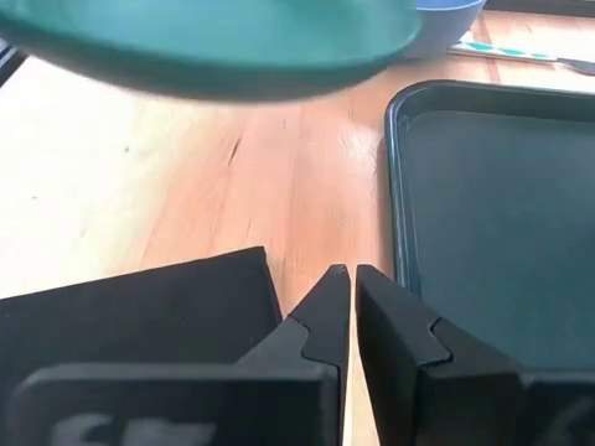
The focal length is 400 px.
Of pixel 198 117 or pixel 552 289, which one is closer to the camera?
pixel 552 289

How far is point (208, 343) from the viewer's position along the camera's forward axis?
9.16 inches

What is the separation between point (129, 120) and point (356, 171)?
0.662ft

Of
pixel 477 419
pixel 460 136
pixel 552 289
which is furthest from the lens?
pixel 460 136

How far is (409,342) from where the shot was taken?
0.067 meters

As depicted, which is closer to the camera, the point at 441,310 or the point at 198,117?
the point at 441,310

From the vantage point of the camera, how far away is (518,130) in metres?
0.354

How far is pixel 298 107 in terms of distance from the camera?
371mm

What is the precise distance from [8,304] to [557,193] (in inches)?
15.43

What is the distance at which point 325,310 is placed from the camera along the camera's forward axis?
0.260 ft

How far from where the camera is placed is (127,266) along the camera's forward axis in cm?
26.8

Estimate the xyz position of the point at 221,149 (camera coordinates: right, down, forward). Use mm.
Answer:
(-62, -61, 336)

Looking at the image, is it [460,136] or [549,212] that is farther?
[460,136]

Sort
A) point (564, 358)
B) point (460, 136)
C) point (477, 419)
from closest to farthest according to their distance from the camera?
1. point (477, 419)
2. point (564, 358)
3. point (460, 136)

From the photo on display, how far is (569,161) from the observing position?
0.331m

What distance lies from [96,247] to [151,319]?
7.3 cm

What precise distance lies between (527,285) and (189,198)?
0.245 metres

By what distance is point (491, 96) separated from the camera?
0.360 metres

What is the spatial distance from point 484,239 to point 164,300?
22.0cm

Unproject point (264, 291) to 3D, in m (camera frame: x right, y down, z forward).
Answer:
(-0.020, 0.043, 0.253)

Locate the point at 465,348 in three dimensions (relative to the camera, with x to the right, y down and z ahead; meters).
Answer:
(0.028, 0.021, 0.065)

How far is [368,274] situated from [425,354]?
3.7 centimetres

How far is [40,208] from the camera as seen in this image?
0.972 feet
